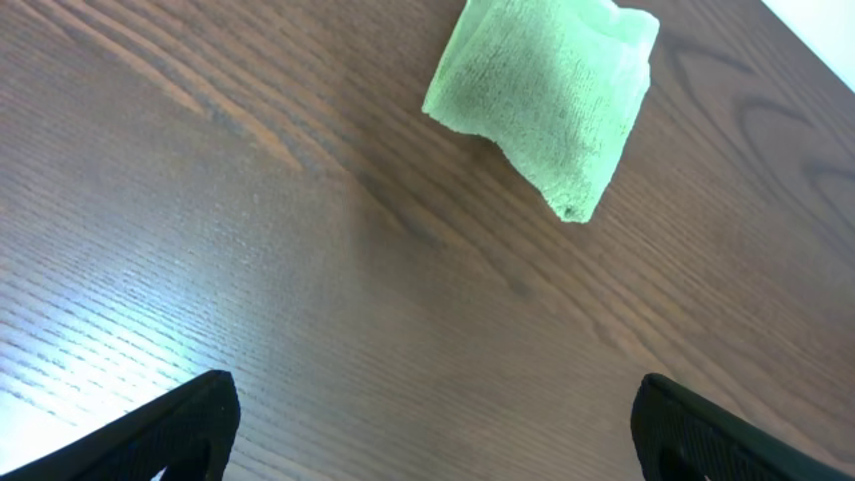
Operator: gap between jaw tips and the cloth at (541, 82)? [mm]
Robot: 248
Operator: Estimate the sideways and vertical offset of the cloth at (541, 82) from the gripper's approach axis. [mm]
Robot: right 73; up 40
